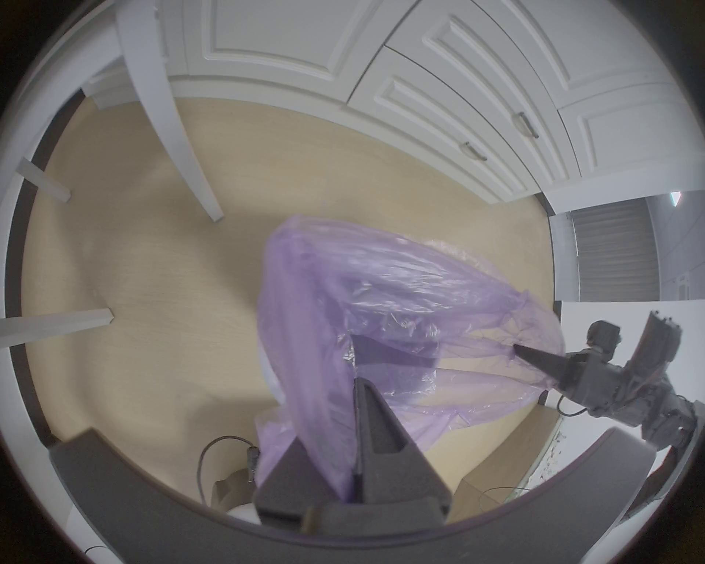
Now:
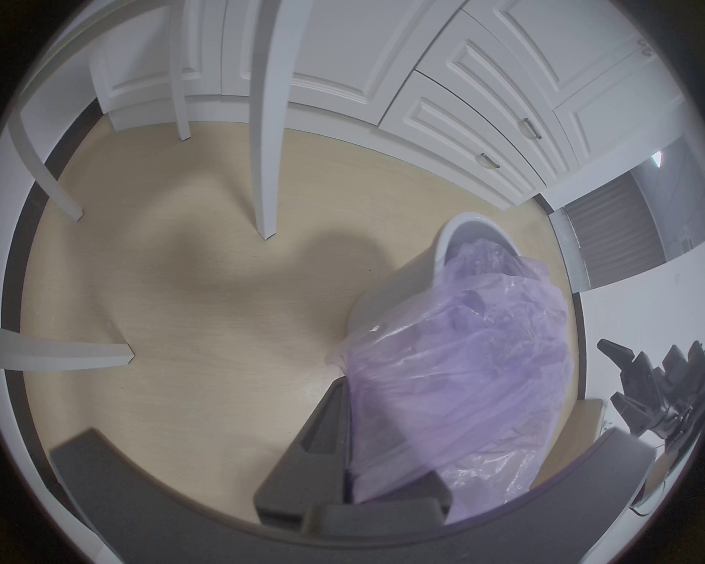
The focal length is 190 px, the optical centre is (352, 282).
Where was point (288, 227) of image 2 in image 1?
[238, 210]
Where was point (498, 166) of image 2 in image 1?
[485, 159]
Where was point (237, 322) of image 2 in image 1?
[189, 293]
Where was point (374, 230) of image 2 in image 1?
[323, 214]
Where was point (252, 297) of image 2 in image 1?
[202, 273]
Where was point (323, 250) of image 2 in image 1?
[267, 233]
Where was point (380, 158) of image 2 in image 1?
[351, 136]
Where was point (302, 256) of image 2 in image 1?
[247, 238]
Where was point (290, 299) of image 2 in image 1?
[233, 276]
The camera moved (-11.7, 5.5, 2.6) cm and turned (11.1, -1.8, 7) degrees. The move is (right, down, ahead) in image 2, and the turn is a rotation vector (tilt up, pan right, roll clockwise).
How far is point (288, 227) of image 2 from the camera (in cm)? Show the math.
Match in image 1: (238, 210)
Lens distortion: too large to triangulate
Depth ~ 35.1 cm
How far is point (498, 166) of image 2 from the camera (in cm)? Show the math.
Match in image 1: (485, 159)
Lens distortion: too large to triangulate
Depth ~ 49.9 cm
